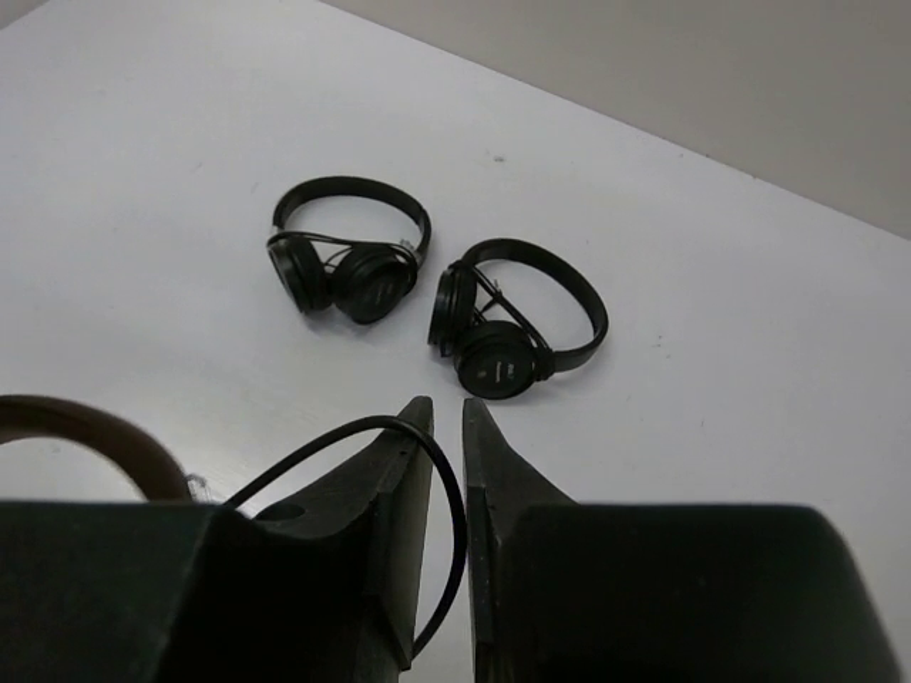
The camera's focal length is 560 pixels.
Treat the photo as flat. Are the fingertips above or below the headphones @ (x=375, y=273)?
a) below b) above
a
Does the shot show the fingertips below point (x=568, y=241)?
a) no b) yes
b
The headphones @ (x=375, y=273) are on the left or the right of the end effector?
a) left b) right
a
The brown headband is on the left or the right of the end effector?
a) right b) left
b
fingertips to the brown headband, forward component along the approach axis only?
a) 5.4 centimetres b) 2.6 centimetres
b
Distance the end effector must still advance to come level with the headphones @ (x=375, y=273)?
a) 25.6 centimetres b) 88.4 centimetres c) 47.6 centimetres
a
